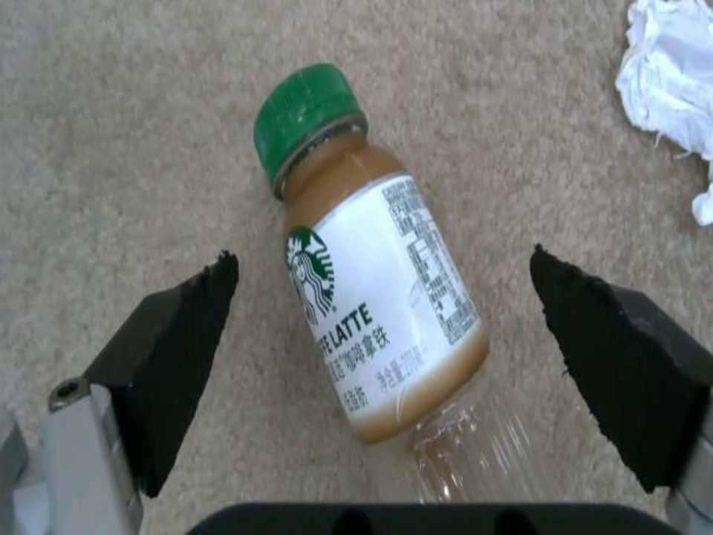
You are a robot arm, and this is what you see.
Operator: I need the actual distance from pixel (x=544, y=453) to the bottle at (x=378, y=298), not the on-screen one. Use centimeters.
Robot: 10.8 cm
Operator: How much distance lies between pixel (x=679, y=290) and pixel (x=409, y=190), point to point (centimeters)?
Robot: 16.3 cm
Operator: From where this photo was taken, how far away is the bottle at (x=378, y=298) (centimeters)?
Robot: 10.4 cm
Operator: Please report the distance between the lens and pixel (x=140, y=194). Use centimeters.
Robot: 15.0 cm
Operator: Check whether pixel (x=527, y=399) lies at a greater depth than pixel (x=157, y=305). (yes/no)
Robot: Yes
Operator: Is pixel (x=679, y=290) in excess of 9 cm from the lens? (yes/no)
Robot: Yes
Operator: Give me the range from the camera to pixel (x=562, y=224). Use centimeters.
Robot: 17.9 cm
